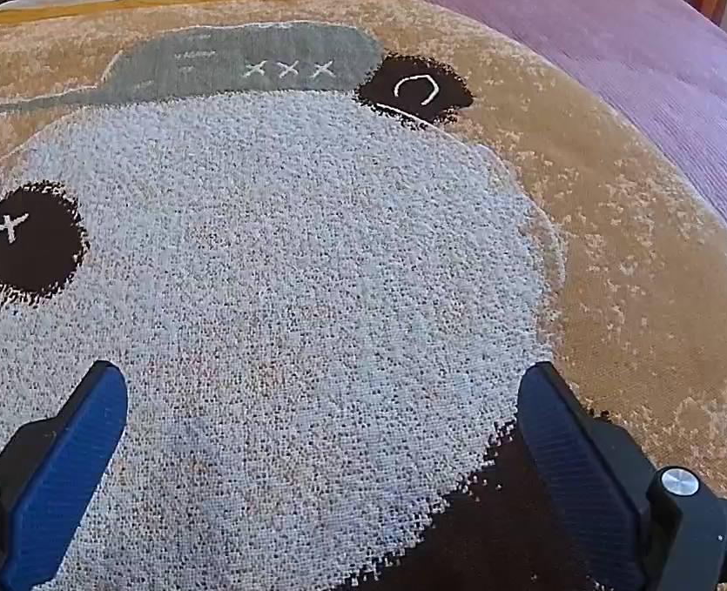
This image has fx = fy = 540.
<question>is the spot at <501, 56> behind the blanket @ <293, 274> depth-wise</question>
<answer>yes</answer>
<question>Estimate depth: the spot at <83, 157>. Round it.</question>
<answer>19 cm</answer>
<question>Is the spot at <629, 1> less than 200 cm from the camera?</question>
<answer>yes</answer>
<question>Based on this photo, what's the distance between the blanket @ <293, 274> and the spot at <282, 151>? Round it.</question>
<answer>6 cm</answer>
